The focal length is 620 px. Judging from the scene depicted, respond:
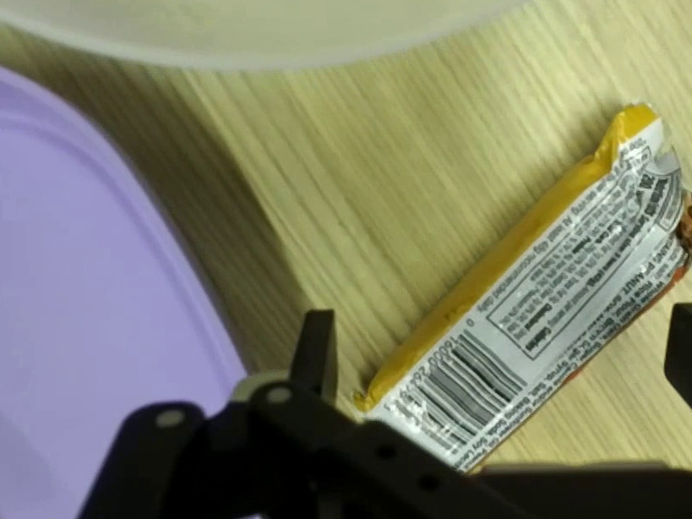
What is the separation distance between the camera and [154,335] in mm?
206

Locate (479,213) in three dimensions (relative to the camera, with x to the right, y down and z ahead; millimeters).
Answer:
(42, -15, 192)

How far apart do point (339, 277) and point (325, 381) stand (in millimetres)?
78

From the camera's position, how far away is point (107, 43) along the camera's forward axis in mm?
100

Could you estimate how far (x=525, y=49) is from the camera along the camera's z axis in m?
0.180

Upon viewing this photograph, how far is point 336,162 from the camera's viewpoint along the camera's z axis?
0.191m

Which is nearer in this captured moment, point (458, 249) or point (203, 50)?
point (203, 50)

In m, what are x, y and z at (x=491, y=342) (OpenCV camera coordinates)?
(0.042, 0.024, 0.174)

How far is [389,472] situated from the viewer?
0.278 feet

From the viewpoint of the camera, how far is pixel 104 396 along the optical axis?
211 mm

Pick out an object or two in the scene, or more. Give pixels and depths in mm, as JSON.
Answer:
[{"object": "wrapped bar", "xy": [533, 307], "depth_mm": 171}]

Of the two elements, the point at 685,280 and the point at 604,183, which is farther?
the point at 685,280

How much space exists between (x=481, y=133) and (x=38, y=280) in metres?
0.147

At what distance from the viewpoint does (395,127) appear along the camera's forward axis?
7.39 inches

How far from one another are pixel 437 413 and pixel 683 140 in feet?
0.369

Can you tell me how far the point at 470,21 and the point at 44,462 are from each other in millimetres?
203

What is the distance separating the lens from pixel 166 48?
0.101 metres

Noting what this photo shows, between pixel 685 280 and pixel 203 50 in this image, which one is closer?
pixel 203 50
